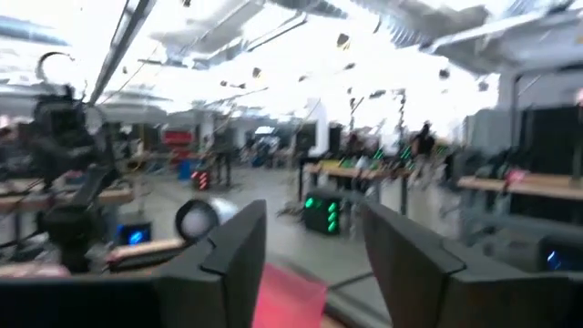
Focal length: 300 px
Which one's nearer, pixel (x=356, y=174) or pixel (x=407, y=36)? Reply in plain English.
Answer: Pixel (x=356, y=174) is nearer.
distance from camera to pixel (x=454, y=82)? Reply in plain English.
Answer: I'd estimate 4.49 metres.
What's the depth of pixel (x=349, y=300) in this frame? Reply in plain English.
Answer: Maybe 2.18 metres.
